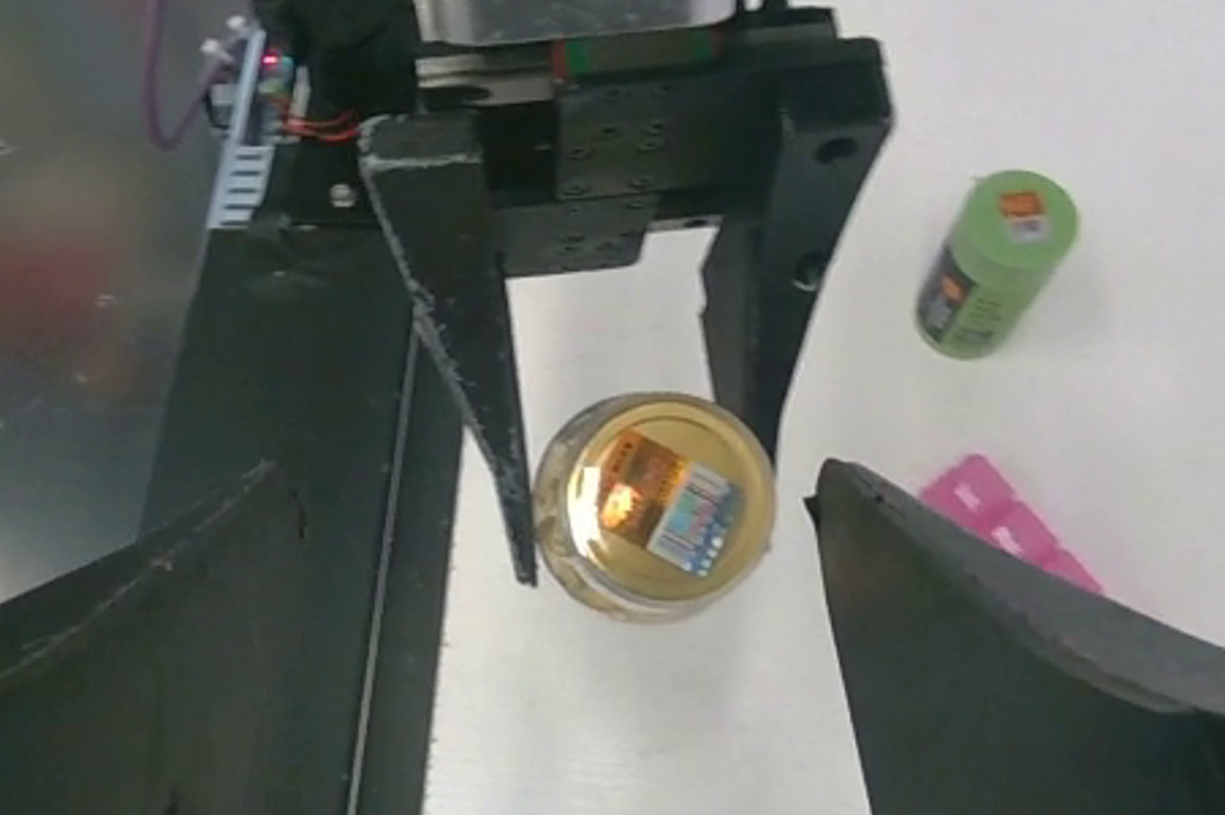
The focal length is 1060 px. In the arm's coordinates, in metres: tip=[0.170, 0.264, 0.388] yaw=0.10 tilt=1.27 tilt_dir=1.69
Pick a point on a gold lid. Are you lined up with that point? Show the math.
Gold lid: pixel (658, 514)
Where the gripper would land if it went straight down: (581, 559)
Error right in the image: about 0.014 m
Error up in the image: about 0.008 m
Image right, in the arm's axes = (cos(yaw), sin(yaw)) = (cos(0.10), sin(0.10)) = (0.995, 0.100)
Image up, in the arm's axes = (-sin(yaw), cos(yaw)) = (-0.100, 0.995)
Move = error right * image right + error up * image up = 0.014 * (0.995, 0.100) + 0.008 * (-0.100, 0.995) = (0.013, 0.009) m
Goal = tip + move = (0.170, 0.264) + (0.013, 0.009) = (0.183, 0.273) m
Length of the move = sqrt(0.013^2 + 0.009^2) = 0.016 m
Lined up (within 0.02 m)? 0.016 < 0.02, so yes
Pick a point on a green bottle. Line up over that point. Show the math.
Green bottle: pixel (1014, 232)
Where the gripper would land if it went straight down: (581, 559)
Error right in the image: about 0.173 m
Error up in the image: about 0.187 m
Image right, in the arm's axes = (cos(yaw), sin(yaw)) = (cos(0.10), sin(0.10)) = (0.995, 0.100)
Image up, in the arm's axes = (-sin(yaw), cos(yaw)) = (-0.100, 0.995)
Move = error right * image right + error up * image up = 0.173 * (0.995, 0.100) + 0.187 * (-0.100, 0.995) = (0.153, 0.203) m
Goal = tip + move = (0.170, 0.264) + (0.153, 0.203) = (0.323, 0.467) m
Length of the move = sqrt(0.153^2 + 0.203^2) = 0.254 m
Lined up before moving (within 0.02 m)? 0.254 >= 0.02, so no
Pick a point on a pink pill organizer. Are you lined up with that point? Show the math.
Pink pill organizer: pixel (973, 495)
Where the gripper would land if it went straight down: (581, 559)
Error right in the image: about 0.164 m
Error up in the image: about 0.091 m
Image right, in the arm's axes = (cos(yaw), sin(yaw)) = (cos(0.10), sin(0.10)) = (0.995, 0.100)
Image up, in the arm's axes = (-sin(yaw), cos(yaw)) = (-0.100, 0.995)
Move = error right * image right + error up * image up = 0.164 * (0.995, 0.100) + 0.091 * (-0.100, 0.995) = (0.154, 0.107) m
Goal = tip + move = (0.170, 0.264) + (0.154, 0.107) = (0.324, 0.371) m
Length of the move = sqrt(0.154^2 + 0.107^2) = 0.188 m
Lined up (within 0.02 m)? 0.188 >= 0.02, so no
